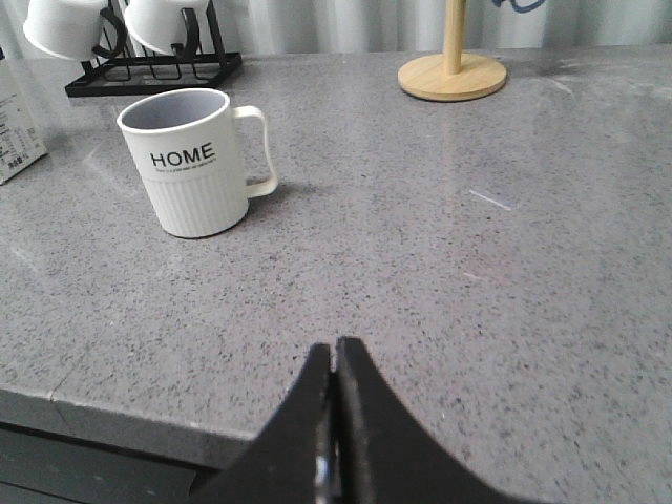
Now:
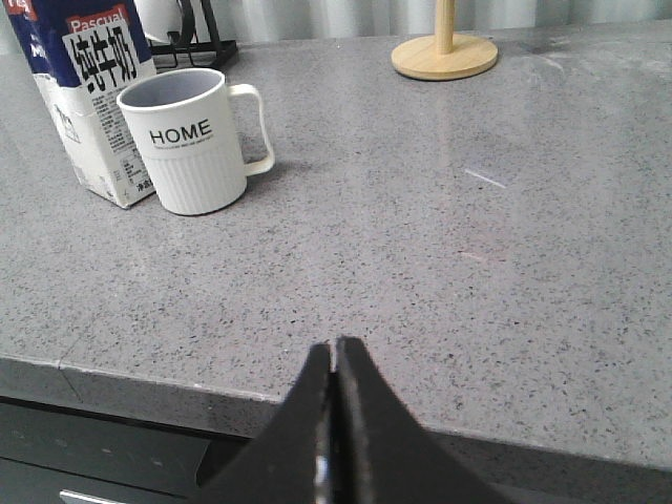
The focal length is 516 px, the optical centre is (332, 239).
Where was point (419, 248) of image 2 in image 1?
[425, 281]
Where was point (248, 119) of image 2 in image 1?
[251, 136]
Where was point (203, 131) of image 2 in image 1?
[205, 155]
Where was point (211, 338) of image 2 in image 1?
[210, 373]
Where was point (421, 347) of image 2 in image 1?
[428, 389]
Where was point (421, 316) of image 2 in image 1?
[428, 356]
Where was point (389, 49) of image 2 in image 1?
[395, 67]
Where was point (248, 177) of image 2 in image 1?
[250, 200]
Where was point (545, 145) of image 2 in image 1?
[554, 174]
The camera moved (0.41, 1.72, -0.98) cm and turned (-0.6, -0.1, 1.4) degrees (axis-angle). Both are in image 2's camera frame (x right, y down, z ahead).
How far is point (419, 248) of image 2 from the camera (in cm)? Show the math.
Match in image 1: (425, 281)
Lens distortion: small
Without the rotation = (425, 281) rotated by (0.6, 0.1, -1.4) degrees = (427, 273)
Parallax in y = 273 - 248 = 25 px
Pixels from centre = 273 - 239 = 34 px
Depth = (focal length * move down - pixels from centre * move ahead) / parallax = (516 * 1.72 - 34 * (-0.98)) / 25 = (887.52 - (-33.32)) / 25 = 920.84 / 25 = 36.8 cm
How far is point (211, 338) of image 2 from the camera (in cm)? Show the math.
Match in image 1: (210, 373)
Lens distortion: small
Without the rotation = (210, 373) rotated by (0.6, 0.1, -1.4) degrees = (215, 370)
Parallax in y = 370 - 338 = 32 px
Pixels from centre = 370 - 239 = 131 px
Depth = (focal length * move down - pixels from centre * move ahead) / parallax = (516 * 1.72 - 131 * (-0.98)) / 32 = (887.52 - (-128.38)) / 32 = 1015.9 / 32 = 31.7 cm
